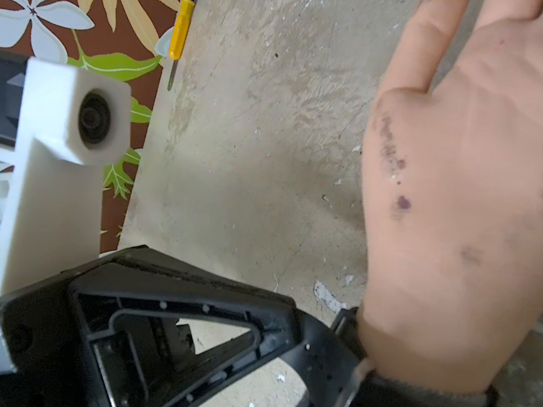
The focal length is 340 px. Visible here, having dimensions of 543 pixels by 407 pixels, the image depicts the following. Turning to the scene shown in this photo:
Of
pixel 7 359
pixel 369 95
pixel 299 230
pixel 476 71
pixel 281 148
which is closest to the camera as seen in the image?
pixel 7 359

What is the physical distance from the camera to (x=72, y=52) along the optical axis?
0.54m

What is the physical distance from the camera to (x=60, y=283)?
0.12 metres

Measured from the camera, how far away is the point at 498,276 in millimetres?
94

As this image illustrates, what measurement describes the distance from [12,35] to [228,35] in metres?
0.35

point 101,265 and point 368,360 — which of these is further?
point 101,265

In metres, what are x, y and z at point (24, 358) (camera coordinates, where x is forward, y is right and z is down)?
(0.099, -0.077, 0.045)

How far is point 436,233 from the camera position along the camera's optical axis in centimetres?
10.5

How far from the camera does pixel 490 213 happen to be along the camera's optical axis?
0.10 metres

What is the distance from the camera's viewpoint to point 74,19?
20.96 inches

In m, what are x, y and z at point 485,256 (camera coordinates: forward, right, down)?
(0.096, 0.061, 0.014)

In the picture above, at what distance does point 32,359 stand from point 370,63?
20.7 centimetres

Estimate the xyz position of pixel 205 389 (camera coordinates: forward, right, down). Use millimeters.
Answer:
(124, -26, 67)

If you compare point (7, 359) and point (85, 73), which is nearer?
point (7, 359)

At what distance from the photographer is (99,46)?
55.8 centimetres

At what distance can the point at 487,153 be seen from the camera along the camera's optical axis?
104 millimetres

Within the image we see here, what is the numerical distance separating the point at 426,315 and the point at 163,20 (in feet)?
2.09

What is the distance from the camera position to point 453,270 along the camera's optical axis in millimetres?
100

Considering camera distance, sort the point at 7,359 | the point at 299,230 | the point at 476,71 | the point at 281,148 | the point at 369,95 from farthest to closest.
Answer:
the point at 281,148 → the point at 299,230 → the point at 369,95 → the point at 476,71 → the point at 7,359

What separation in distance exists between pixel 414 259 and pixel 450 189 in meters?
0.02

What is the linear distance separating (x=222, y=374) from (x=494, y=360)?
90 mm

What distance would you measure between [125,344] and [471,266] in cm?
12.0
